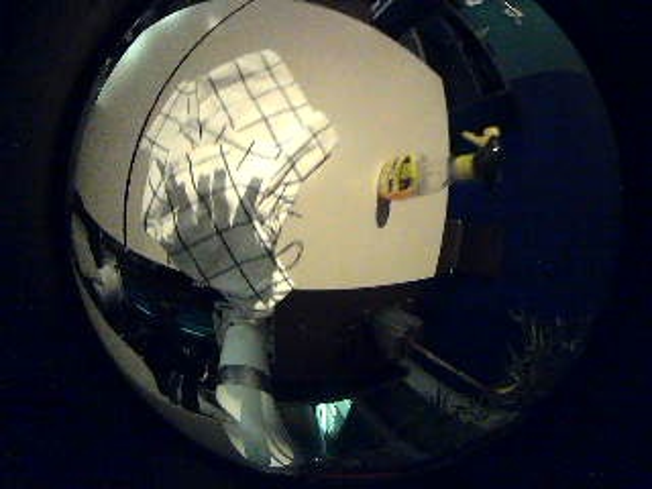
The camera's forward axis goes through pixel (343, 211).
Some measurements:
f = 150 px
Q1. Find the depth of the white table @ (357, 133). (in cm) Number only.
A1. 25.8

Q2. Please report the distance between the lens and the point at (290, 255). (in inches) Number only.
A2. 9.3

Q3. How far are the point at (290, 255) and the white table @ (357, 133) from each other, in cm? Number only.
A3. 24.0

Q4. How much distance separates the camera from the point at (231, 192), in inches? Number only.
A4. 6.5

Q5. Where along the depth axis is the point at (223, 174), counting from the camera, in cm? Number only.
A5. 15.7

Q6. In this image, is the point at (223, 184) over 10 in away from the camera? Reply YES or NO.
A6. NO

